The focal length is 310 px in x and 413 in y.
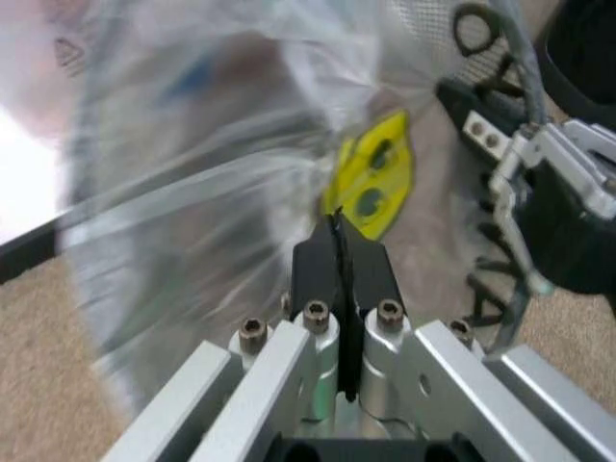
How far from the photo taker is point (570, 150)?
5.10 inches

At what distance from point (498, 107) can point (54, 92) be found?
1.136 ft

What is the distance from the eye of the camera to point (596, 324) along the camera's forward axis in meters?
0.437

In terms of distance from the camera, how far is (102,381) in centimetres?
40.8

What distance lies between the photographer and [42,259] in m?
0.459

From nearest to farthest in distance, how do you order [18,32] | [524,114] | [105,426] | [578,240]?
[578,240]
[524,114]
[18,32]
[105,426]

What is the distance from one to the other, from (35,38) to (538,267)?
0.357 meters

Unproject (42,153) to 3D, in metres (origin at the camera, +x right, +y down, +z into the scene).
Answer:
(-0.315, -0.071, 0.369)

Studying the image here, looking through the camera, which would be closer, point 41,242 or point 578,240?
point 578,240

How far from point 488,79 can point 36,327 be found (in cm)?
56.8

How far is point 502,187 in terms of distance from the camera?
0.521 ft

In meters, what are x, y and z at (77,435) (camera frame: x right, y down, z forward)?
(-0.284, 0.188, 0.384)

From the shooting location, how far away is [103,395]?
402 millimetres

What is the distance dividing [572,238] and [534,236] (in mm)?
18

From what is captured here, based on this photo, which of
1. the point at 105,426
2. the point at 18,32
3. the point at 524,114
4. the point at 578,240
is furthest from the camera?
the point at 105,426

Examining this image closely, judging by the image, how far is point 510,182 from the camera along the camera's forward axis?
15.5 cm

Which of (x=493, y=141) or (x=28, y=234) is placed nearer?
(x=493, y=141)

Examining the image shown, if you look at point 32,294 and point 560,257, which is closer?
point 560,257

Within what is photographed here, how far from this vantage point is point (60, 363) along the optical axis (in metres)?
0.415

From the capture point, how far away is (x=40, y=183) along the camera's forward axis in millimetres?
392

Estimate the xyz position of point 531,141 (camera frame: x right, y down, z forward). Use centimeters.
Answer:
(10.5, -3.2, 14.6)
